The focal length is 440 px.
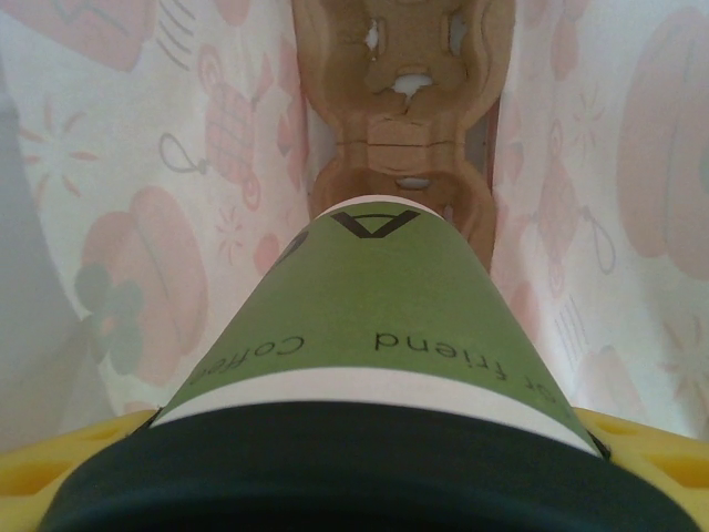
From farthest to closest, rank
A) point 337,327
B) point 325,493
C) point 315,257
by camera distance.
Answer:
point 315,257 > point 337,327 > point 325,493

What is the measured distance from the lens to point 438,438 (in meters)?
0.053

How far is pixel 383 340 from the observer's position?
0.222ft

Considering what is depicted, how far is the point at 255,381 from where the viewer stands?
63mm

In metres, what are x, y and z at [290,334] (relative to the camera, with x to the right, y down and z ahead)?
(-0.010, 0.011, 0.072)

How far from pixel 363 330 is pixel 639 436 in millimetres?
51

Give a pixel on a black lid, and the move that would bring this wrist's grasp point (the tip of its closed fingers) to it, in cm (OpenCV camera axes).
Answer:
(367, 478), offset (0.1, -1.1, -4.4)

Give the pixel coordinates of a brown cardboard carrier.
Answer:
(403,111)

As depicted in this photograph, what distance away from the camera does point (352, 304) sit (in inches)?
3.05

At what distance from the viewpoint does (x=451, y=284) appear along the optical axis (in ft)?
0.290

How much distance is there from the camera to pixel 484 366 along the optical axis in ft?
0.217

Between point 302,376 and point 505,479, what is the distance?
29mm

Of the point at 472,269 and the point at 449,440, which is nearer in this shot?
the point at 449,440

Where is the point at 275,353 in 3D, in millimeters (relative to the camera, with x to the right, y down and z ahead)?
(-12, 13, 68)

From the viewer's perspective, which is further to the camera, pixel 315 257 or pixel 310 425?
pixel 315 257

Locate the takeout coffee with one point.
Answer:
(377,320)

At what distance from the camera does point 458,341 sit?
7.0 cm

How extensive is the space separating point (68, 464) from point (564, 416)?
0.254 feet

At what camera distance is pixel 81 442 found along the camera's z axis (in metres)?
0.075
